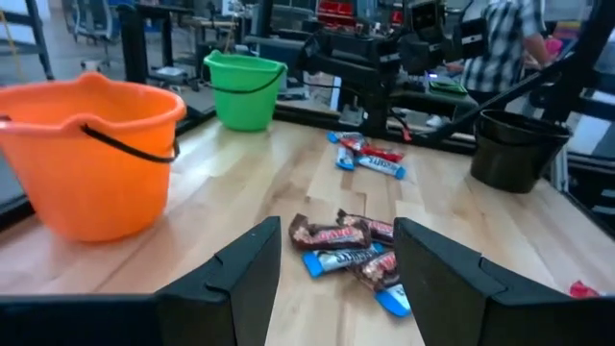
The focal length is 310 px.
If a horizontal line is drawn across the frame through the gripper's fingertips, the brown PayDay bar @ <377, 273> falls below it.
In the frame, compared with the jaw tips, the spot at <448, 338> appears lower.
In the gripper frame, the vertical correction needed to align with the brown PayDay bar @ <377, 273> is 5.4 inches down.
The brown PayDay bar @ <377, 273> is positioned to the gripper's right.
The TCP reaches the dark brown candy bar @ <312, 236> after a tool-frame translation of 0.3 inches left, 4.9 inches down and 8.0 inches forward.
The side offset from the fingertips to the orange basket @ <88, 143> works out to 7.2 inches left.
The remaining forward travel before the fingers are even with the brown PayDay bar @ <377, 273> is 6.1 inches.
